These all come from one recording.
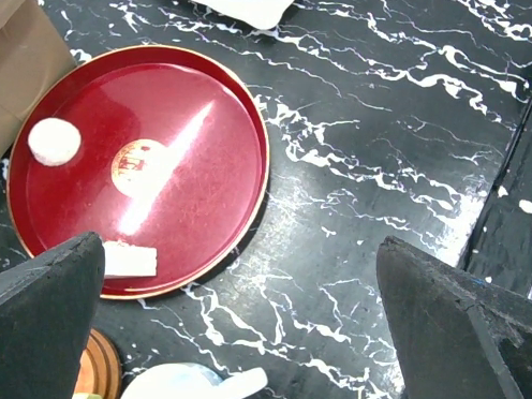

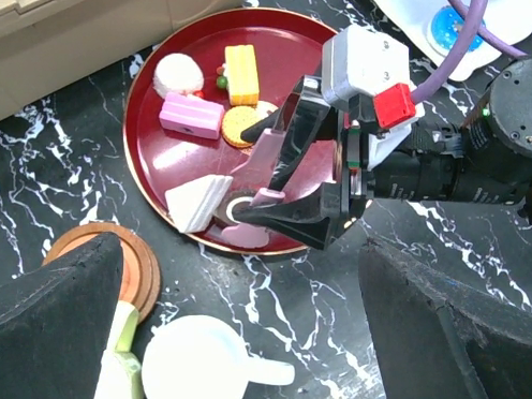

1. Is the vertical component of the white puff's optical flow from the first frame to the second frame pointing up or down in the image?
up
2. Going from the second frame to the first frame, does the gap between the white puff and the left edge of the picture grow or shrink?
shrink
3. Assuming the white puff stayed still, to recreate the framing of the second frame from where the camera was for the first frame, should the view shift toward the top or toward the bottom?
toward the bottom
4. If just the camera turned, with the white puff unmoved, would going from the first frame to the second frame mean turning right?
no
